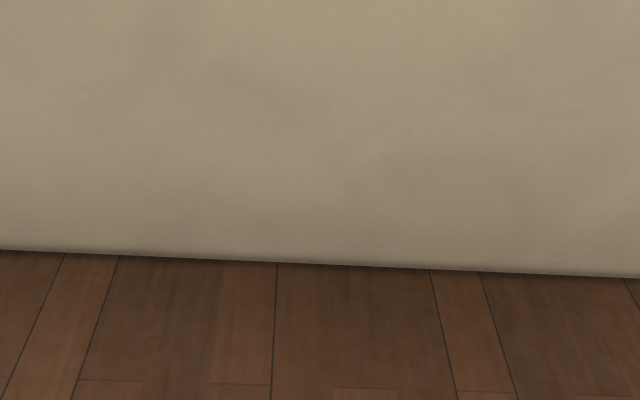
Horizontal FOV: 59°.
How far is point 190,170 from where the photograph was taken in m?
1.254

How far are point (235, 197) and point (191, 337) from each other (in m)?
0.324

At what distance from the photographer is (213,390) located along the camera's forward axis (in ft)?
3.805

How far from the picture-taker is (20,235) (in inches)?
53.92

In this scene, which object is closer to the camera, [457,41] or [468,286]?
[457,41]

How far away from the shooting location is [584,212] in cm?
135.8

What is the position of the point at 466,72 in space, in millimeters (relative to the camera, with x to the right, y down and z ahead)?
(285, -248, 1114)

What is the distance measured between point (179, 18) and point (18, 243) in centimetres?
73.6

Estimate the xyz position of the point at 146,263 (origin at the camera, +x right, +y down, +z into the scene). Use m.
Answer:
(-0.427, 0.156, 1.405)

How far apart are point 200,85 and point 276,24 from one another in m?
0.198

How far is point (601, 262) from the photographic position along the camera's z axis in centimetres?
147.2

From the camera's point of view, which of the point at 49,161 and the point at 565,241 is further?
the point at 565,241

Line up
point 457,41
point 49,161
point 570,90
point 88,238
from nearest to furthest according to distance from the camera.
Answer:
point 457,41 → point 570,90 → point 49,161 → point 88,238

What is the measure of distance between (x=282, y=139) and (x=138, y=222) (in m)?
0.419

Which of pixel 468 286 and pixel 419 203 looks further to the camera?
pixel 468 286

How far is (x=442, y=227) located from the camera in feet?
4.529

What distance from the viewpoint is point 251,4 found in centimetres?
101.8

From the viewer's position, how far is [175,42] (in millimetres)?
1062

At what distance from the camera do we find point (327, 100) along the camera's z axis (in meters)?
1.148

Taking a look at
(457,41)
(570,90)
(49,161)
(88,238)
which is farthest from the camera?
(88,238)

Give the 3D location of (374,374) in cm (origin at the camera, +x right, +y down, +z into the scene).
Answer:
(11.6, 37.3, 122.1)

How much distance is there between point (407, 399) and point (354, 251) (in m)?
0.387

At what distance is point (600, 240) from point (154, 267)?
110.4cm
